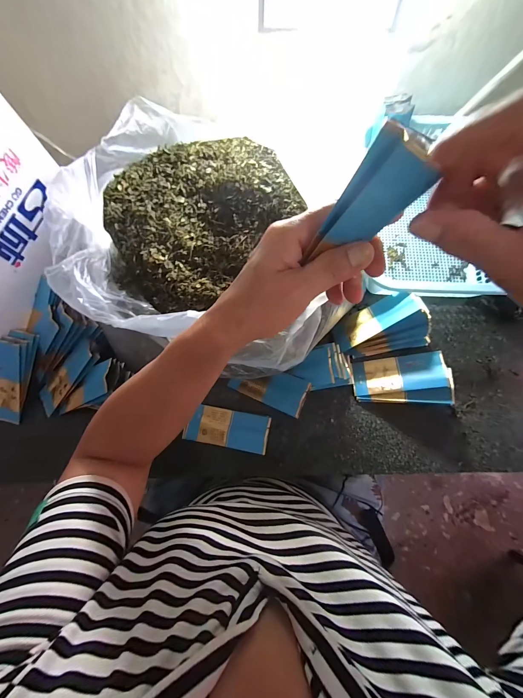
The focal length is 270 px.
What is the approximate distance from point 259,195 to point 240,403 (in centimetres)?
29.8

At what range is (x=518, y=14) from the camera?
365 mm

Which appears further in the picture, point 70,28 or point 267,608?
point 70,28

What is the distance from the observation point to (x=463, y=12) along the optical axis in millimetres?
362

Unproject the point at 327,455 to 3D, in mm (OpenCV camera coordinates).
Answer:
(101, 164, 409)

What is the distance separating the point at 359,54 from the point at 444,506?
1399mm

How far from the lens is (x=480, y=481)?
42.59 inches

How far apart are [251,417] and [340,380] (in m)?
0.15

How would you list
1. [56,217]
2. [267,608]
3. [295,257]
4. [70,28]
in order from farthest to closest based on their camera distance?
[70,28]
[56,217]
[267,608]
[295,257]

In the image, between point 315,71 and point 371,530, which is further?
point 371,530

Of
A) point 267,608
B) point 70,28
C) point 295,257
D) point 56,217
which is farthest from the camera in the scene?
point 70,28

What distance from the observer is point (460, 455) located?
40.5 centimetres

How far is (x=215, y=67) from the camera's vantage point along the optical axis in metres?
0.41

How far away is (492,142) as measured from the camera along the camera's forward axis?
11.5 centimetres

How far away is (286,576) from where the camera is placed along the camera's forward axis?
230 millimetres

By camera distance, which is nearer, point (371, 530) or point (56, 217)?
point (56, 217)

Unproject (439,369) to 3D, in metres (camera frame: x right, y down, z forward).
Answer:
(0.258, 0.030, 0.385)

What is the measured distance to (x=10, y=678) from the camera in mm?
142

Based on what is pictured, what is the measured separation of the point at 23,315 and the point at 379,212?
1.868 feet

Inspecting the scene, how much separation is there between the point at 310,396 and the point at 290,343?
145mm

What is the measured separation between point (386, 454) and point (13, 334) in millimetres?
643

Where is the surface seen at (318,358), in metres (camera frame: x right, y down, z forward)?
(0.087, 0.015, 0.406)

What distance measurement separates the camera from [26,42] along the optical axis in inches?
15.69
